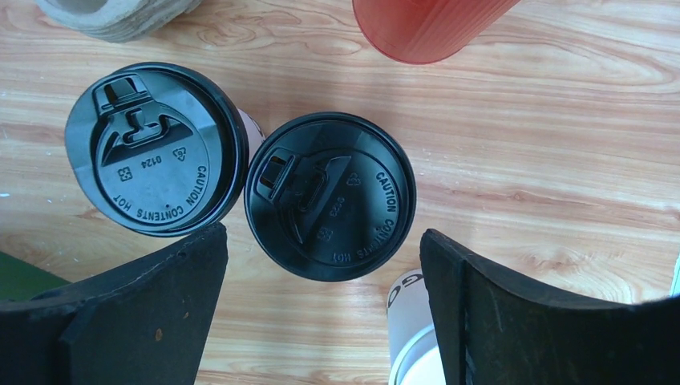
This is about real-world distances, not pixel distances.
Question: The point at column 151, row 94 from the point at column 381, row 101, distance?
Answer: 17.3 cm

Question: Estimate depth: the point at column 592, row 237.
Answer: 29.2 cm

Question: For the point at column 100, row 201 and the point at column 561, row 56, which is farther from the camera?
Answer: the point at column 561, row 56

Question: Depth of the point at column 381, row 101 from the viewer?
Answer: 27.8 cm

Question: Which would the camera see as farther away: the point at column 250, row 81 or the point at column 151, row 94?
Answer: the point at column 250, row 81

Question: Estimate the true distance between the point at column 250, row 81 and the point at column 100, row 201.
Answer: 15.1 cm

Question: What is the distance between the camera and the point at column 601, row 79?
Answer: 27.6 cm

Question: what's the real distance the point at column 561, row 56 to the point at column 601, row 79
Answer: 3.8 cm

